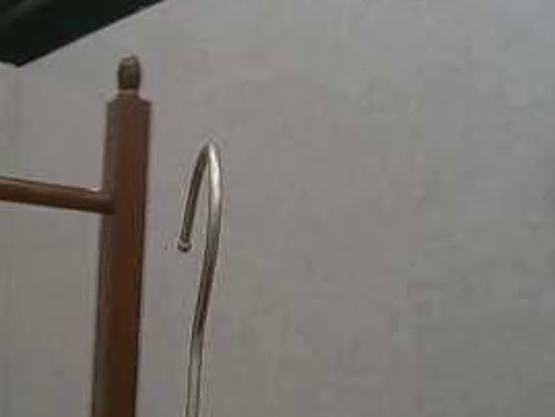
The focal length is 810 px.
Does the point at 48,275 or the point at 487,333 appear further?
the point at 48,275

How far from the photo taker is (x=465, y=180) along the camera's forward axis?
1.433 metres

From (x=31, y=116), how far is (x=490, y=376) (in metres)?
1.468

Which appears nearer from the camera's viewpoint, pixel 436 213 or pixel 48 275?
pixel 436 213

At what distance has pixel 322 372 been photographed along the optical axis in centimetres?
152.6

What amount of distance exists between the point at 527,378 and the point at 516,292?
136 mm

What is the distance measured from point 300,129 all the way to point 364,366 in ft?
1.612

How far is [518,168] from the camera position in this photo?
1380mm

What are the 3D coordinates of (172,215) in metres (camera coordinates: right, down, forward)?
(-0.228, 0.016, 1.762)

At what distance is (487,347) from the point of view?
135.2cm

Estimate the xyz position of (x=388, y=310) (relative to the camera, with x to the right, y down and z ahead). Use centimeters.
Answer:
(19.4, 18.3, 147.0)

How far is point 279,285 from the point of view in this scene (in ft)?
5.328

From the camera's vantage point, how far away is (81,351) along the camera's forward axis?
220.1 centimetres

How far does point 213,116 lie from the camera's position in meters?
1.816

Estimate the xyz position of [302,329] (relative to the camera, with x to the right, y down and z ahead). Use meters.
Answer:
(0.047, 0.234, 1.574)

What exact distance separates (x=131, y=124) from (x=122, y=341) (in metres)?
0.200

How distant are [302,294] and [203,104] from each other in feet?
1.712

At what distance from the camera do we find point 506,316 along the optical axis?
1.344m

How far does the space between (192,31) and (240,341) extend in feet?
2.403

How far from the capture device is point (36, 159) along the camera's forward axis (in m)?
2.240
